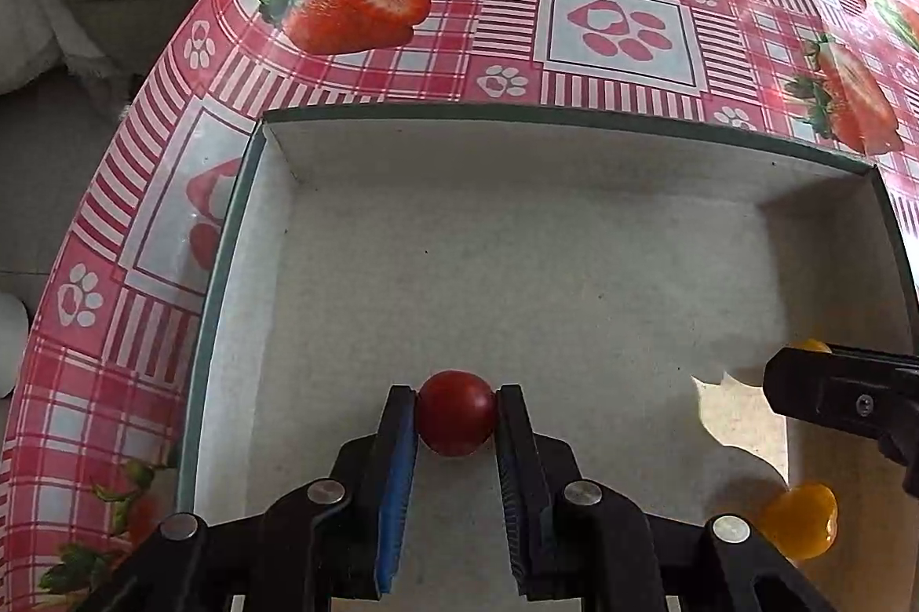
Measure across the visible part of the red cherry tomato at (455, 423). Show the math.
Actual size ≈ 2.2 cm
Opposite edges: (455, 369), (455, 457)
Size in the image = 457 − 369 = 88 px
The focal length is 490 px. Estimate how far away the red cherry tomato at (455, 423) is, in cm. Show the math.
Distance from the camera = focal length × actual size ÷ size in the image = 490 × 2.2 ÷ 88 = 12.2 cm
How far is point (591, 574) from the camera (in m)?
0.062
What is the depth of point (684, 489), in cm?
11.7
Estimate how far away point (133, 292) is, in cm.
12.6
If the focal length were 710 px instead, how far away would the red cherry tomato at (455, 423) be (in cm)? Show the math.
Distance from the camera = focal length × actual size ÷ size in the image = 710 × 2.2 ÷ 88 = 17.8 cm
